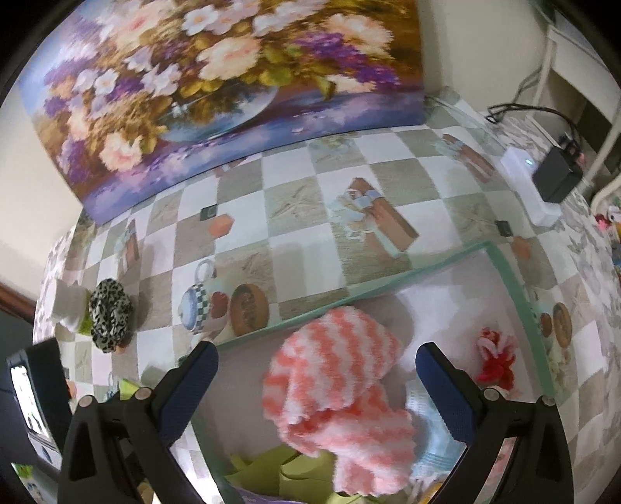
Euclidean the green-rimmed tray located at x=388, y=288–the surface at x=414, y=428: 108 millimeters
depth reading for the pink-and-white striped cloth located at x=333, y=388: 119 millimeters
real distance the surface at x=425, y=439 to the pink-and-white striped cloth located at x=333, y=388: 89 millimeters
